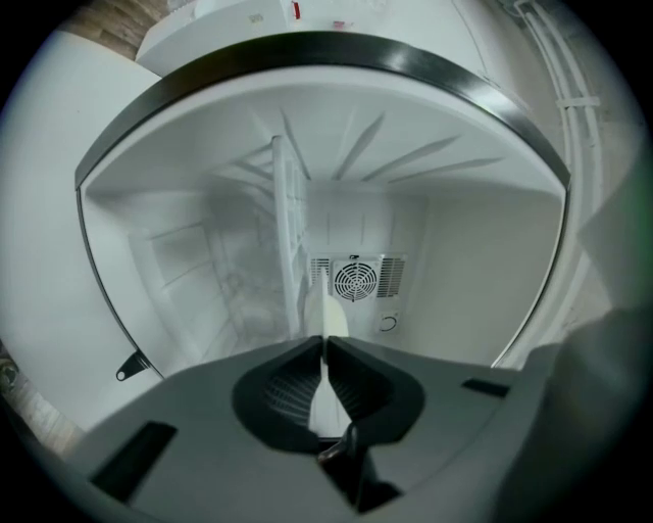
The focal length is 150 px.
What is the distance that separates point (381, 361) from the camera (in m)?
0.06

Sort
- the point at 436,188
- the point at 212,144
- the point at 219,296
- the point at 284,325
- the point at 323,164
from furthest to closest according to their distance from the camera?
1. the point at 284,325
2. the point at 219,296
3. the point at 436,188
4. the point at 323,164
5. the point at 212,144

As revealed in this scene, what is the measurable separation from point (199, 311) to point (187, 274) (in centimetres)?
6.0

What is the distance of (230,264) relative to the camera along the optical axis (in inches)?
10.35

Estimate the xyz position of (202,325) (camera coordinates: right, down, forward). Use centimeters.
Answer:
(-19.0, 10.1, 19.0)

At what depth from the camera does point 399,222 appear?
0.25m

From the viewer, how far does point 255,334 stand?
333 mm

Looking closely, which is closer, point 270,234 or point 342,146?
point 342,146

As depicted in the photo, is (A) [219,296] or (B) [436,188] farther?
(A) [219,296]

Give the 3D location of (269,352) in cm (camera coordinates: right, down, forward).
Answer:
(-3.0, 4.9, 7.2)

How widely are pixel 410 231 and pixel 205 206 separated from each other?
1.149 ft

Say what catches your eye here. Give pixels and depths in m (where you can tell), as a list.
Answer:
- fan grille (355, 278): 0.280 m
- plate (334, 319)

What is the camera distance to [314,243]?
0.868ft

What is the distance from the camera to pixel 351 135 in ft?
0.23

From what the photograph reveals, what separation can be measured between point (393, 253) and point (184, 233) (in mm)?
336

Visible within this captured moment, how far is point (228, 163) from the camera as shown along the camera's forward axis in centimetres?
9.4

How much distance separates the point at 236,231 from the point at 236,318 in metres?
0.18

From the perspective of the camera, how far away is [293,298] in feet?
0.37
